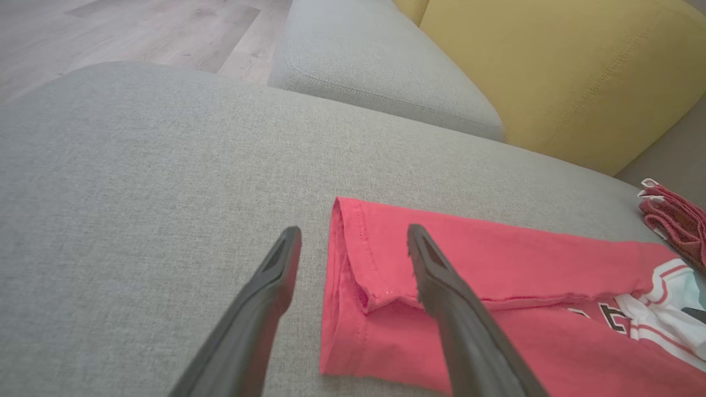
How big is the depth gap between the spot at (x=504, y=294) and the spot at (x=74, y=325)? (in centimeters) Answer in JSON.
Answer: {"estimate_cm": 7}
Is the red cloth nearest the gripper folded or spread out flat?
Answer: It is folded over on itself.
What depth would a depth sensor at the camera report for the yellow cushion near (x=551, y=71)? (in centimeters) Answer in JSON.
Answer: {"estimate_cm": 60}
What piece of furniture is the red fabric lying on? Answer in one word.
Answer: Sofa
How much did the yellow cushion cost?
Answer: I can't tell the cushion's price from the photo.
